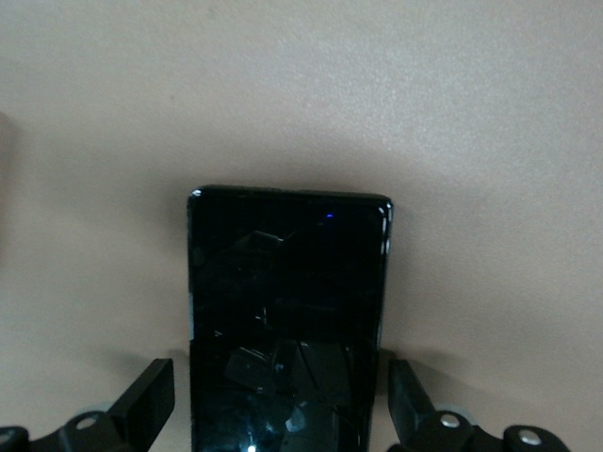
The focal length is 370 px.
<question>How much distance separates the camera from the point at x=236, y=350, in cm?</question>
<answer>Depth: 13.6 centimetres.</answer>
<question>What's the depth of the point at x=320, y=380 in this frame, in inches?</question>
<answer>I'd say 5.4 inches.</answer>
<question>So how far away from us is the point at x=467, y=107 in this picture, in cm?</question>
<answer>Estimated at 12.0 centimetres.</answer>
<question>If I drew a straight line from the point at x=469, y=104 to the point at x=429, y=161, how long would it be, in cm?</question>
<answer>I'd say 2.2 centimetres.</answer>
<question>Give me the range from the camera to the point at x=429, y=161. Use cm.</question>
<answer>The point at x=429, y=161 sits about 12.5 centimetres away.</answer>
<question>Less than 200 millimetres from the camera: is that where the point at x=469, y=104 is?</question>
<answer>yep</answer>
